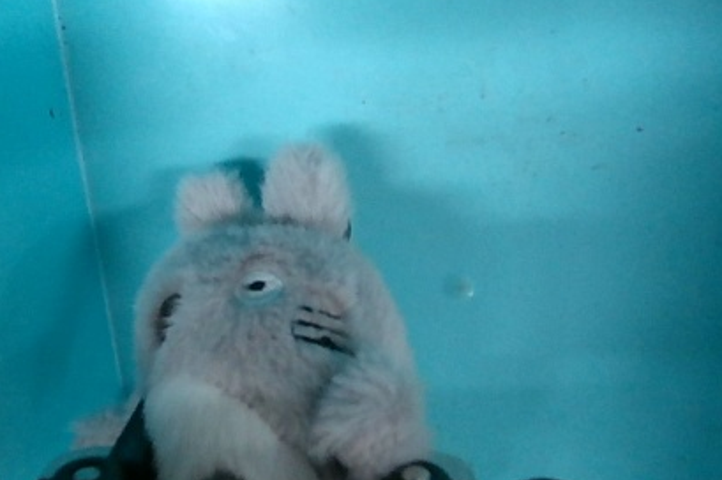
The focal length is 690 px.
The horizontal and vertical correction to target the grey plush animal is 0.5 cm right and 2.9 cm up.
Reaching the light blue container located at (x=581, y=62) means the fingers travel 8.0 cm right, 9.3 cm up and 2.0 cm forward.
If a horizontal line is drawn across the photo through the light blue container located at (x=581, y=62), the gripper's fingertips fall below it.
